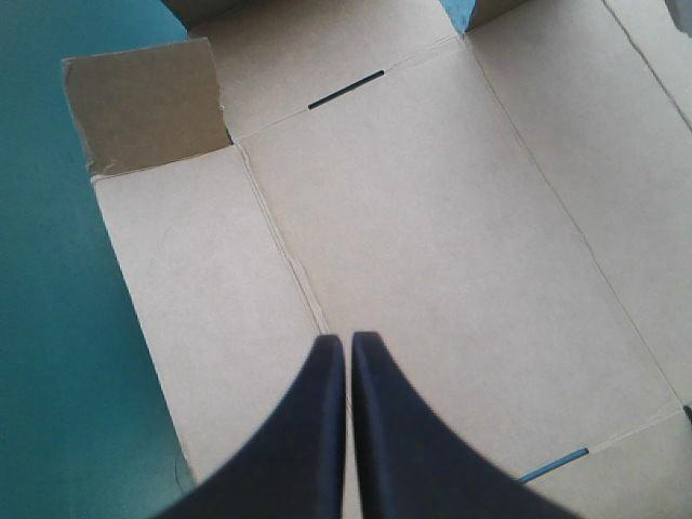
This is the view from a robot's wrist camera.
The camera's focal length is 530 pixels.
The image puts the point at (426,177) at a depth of 36.4 centimetres.
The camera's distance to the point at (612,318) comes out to 32.9 centimetres.
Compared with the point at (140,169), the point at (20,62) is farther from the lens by 6.4 centimetres.
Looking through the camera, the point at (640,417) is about 31.6 centimetres away.
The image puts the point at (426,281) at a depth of 34.8 centimetres.
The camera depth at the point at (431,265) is 35.0 centimetres.
